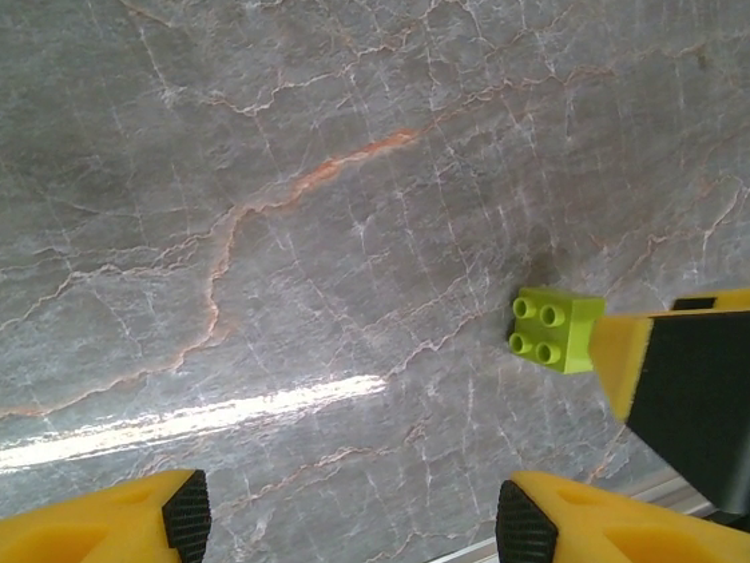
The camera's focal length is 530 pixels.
Lining my fingers up with the green lego takes a sideways move of 0.082 metres to the right.
Along the gripper's pointing direction, the green lego lies ahead of the fingertips by 0.124 metres.
